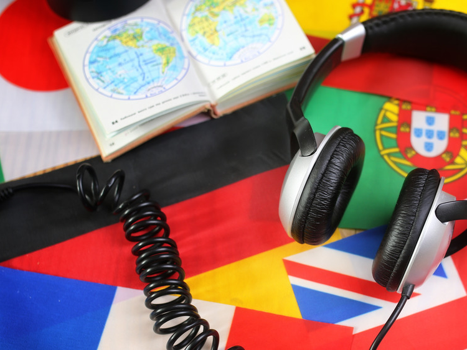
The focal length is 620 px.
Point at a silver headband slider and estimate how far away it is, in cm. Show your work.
Pixel: (352, 41)
Opposite edges: (346, 60), (357, 23)
Apparent span = sqrt((357 - 346)^2 + (60 - 23)^2) = 39 px
Real span ≈ 2.8 cm
Depth = focal length * real span / apparent span = 620 * 2.8 / 39 = 44.5 cm
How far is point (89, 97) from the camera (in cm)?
44.9
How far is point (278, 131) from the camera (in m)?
0.47
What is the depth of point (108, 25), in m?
0.48
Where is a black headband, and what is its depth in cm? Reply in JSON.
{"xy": [464, 56], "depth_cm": 46.0}
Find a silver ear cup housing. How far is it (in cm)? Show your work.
Pixel: (429, 244)
Opposite edges: (400, 291), (444, 178)
Apparent span = sqrt((444 - 400)^2 + (291 - 178)^2) = 121 px
Real span ≈ 7.0 cm
Depth = focal length * real span / apparent span = 620 * 7.0 / 121 = 35.9 cm
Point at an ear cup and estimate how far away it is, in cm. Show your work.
Pixel: (405, 227)
Opposite edges: (383, 285), (426, 170)
Apparent span = sqrt((426 - 383)^2 + (285 - 170)^2) = 123 px
Real span ≈ 7.2 cm
Depth = focal length * real span / apparent span = 620 * 7.2 / 123 = 36.3 cm
